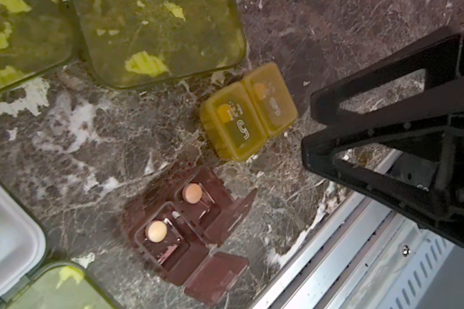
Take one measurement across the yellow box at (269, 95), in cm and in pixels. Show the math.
Physical size ≈ 4.1 cm
Endpoints: (256, 68), (286, 128)
Size in pixels = √((286 - 256)² + (128 - 68)²) = 67 px
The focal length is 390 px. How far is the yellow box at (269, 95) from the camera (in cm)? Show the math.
Depth = focal length · physical size / size in pixels = 390 · 4.1 / 67 = 23.9 cm
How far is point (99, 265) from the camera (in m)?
0.210
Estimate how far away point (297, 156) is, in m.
0.298
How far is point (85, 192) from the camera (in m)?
0.208
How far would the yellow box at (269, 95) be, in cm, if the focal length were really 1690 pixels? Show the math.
Depth = focal length · physical size / size in pixels = 1690 · 4.1 / 67 = 103.4 cm
